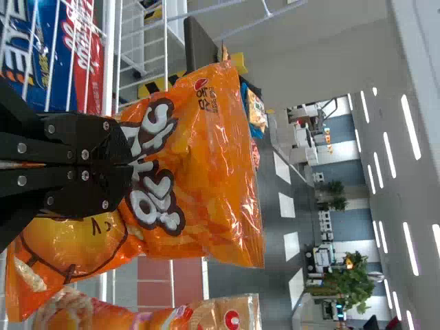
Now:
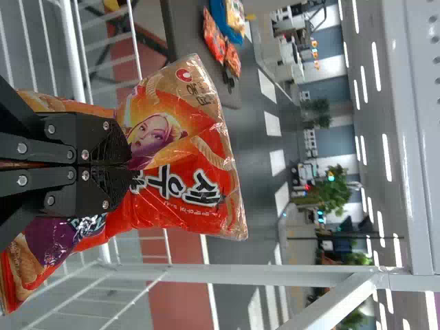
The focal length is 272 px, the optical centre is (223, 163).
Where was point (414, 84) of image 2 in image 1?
out of view
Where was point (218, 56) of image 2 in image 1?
hidden
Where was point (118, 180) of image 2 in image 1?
on the gripper
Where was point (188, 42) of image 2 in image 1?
hidden
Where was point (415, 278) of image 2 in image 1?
out of view
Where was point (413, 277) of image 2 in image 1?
out of view
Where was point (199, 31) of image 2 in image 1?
hidden
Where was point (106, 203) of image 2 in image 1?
on the gripper
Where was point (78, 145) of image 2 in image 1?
on the gripper
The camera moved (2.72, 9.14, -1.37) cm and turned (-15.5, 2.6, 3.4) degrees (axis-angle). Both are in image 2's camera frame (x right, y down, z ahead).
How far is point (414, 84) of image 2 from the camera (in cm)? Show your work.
Same point in image 1: out of view, so can't triangulate
Depth by eye ≈ 21.6 cm
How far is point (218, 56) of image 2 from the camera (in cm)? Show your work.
Same point in image 1: hidden, so can't triangulate
Depth by eye ≈ 130.7 cm
